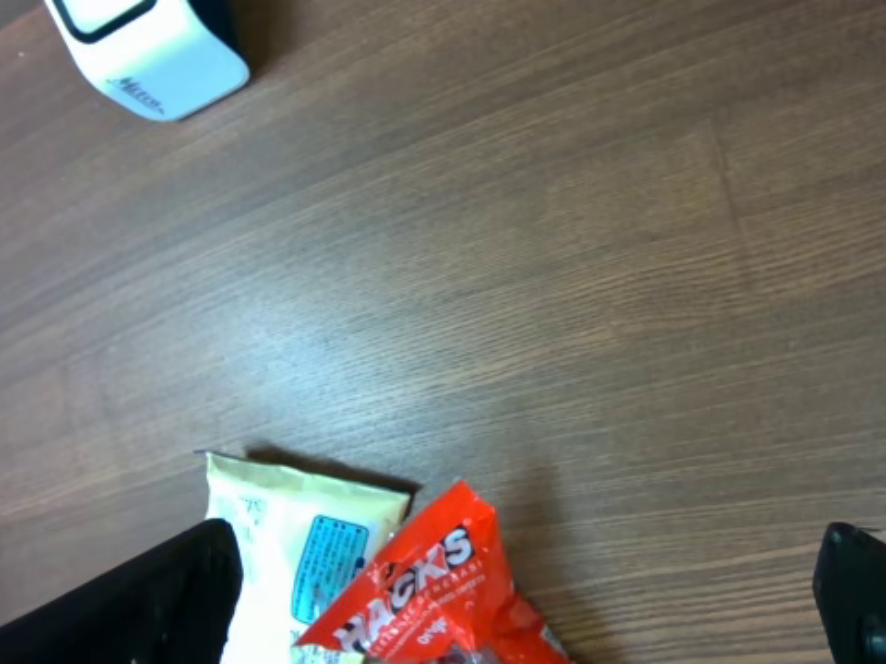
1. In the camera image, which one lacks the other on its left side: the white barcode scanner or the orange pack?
The white barcode scanner.
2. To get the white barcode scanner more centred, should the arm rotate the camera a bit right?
No.
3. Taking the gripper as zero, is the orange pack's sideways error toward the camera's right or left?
Left.
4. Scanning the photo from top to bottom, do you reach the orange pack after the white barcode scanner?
Yes.
